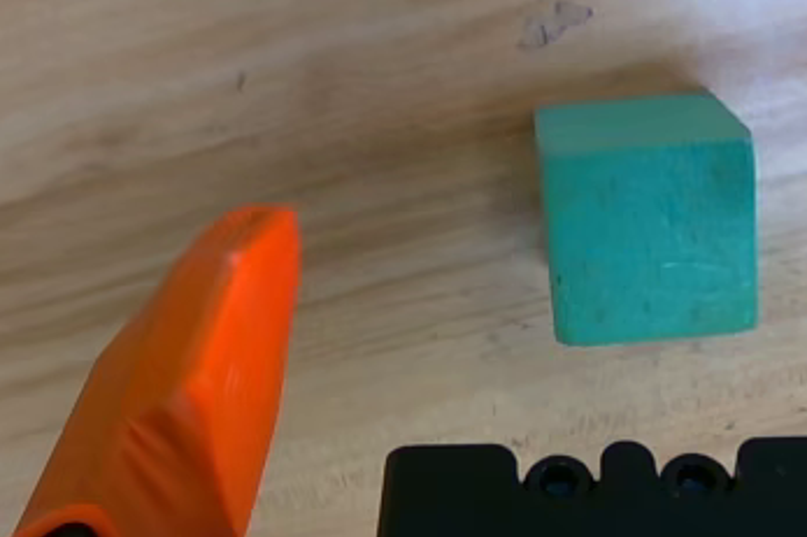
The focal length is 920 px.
Q1. In the real world, how wide is the green cube? [cm]
It may not be in the frame, in which case answer "unknown".
A1. 3.9 cm

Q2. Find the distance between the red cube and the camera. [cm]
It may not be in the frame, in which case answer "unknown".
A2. unknown

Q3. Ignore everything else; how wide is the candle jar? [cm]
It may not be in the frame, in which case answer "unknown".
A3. unknown

